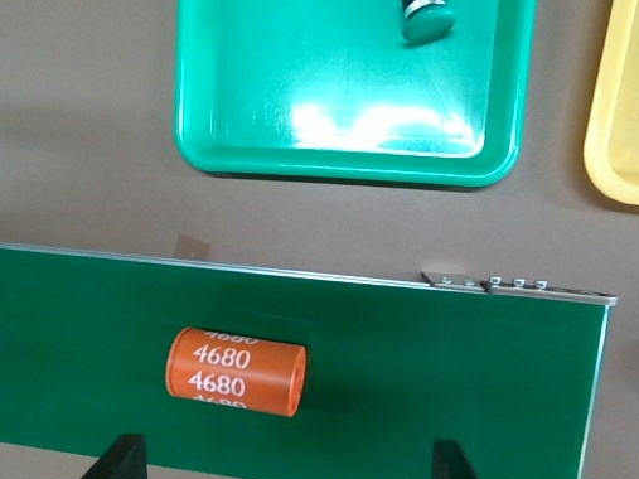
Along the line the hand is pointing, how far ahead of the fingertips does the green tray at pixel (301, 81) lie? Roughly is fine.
23 cm
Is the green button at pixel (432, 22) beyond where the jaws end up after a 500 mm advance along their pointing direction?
no
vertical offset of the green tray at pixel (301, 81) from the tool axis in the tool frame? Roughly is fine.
up 18 cm
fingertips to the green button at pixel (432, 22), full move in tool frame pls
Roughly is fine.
right 9 cm, up 21 cm, forward 20 cm
